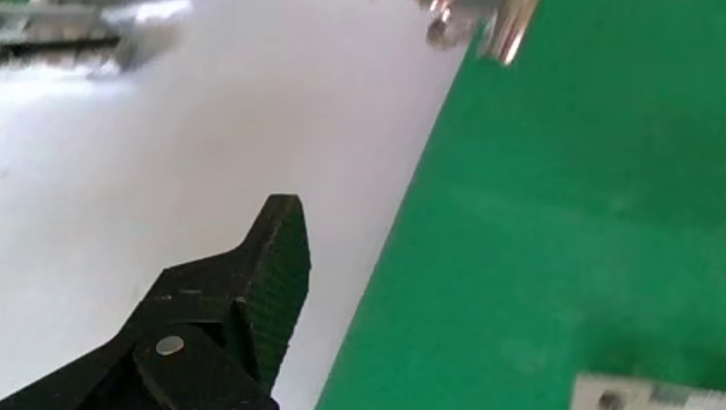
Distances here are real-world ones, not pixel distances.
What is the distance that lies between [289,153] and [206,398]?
0.416m

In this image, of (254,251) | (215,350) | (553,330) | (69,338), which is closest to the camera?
(215,350)

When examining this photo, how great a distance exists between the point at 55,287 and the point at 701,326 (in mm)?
413

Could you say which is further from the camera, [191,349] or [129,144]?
[129,144]

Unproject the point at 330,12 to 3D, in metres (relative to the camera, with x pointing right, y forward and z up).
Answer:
(-0.023, 0.573, 0.147)

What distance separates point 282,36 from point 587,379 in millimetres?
398

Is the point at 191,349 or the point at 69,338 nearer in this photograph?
the point at 191,349

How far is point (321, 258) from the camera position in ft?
1.520

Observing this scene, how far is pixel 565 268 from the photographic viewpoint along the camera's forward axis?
28.7 centimetres

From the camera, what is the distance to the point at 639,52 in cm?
32.9

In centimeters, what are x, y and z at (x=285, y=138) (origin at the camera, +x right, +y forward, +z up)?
(-5.0, 52.1, 4.6)

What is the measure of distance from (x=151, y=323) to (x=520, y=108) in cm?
24.3

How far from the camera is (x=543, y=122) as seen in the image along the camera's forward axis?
1.065ft

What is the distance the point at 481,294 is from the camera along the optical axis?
0.964 ft

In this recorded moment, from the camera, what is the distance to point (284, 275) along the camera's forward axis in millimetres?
145

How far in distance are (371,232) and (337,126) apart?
0.292ft

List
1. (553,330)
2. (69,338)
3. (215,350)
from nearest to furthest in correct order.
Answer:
(215,350) → (553,330) → (69,338)

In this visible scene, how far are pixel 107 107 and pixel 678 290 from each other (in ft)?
1.523

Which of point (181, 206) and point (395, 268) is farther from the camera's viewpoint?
point (181, 206)

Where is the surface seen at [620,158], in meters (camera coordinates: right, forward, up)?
(0.109, 0.304, 0.020)

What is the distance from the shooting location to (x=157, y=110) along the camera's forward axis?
1.897 feet

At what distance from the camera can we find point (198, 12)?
0.625 meters

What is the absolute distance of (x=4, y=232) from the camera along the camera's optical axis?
1.860ft
